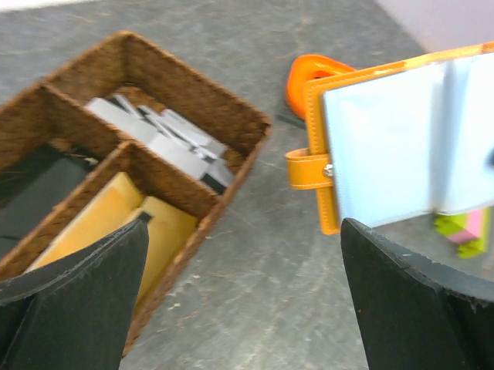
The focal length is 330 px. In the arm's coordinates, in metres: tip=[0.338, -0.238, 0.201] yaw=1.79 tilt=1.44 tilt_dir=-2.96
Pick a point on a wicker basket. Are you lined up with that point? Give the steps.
Wicker basket: pixel (125, 67)
Going straight down, the gripper lands at: (190, 310)
Error right in the image ≈ -0.099 m
Error up in the image ≈ 0.254 m
Image right, in the arm's axes = (cos(yaw), sin(yaw)) = (cos(1.79), sin(1.79)) = (-0.217, 0.976)
Image up, in the arm's axes = (-sin(yaw), cos(yaw)) = (-0.976, -0.217)
Move = error right × image right + error up × image up = -0.099 × (-0.217, 0.976) + 0.254 × (-0.976, -0.217) = (-0.226, -0.152) m
Target = tip + move = (0.338, -0.238) + (-0.226, -0.152) = (0.112, -0.390) m
Distance to move = √((-0.226)² + (-0.152)²) = 0.272 m
Lined up (within 0.02 m)? 0.272 ≥ 0.02, so no
